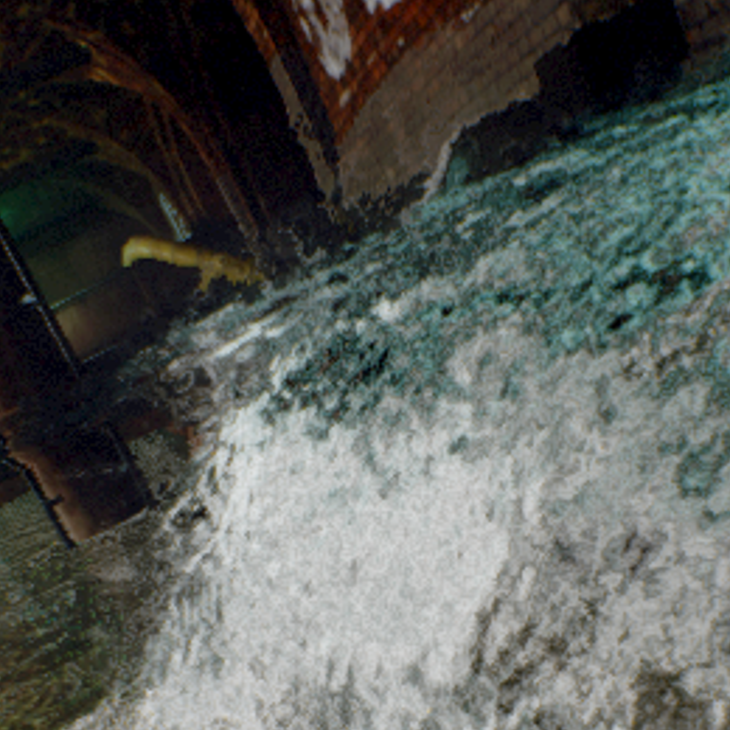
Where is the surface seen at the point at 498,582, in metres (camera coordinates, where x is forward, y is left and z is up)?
(2.47, -0.38, -0.63)

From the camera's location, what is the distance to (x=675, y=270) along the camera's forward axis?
8.64 ft

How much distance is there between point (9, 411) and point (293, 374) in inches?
328

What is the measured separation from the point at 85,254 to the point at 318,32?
813 inches

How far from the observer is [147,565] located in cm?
1084

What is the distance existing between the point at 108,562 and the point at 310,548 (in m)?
5.80

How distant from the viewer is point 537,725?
2602mm

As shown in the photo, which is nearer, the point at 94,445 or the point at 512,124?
the point at 512,124

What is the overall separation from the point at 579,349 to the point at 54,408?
9020 millimetres

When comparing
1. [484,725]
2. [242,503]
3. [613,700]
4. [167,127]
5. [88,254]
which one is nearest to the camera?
[613,700]

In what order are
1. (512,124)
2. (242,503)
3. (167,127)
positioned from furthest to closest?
(167,127)
(242,503)
(512,124)

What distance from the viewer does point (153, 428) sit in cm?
2565

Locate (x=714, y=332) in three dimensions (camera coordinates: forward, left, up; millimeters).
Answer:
(2602, -987, 66)

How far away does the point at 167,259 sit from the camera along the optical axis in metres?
16.5

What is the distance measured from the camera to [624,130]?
409cm

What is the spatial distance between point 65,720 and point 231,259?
978 cm

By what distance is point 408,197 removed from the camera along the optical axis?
779 cm

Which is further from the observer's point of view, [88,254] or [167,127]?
[88,254]

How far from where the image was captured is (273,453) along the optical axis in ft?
15.5

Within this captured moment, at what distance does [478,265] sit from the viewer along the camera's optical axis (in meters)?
3.48

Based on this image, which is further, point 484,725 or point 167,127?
point 167,127

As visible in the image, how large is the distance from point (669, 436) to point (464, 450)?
0.54m

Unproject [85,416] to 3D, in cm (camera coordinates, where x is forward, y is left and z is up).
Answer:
(1083, 330, -71)
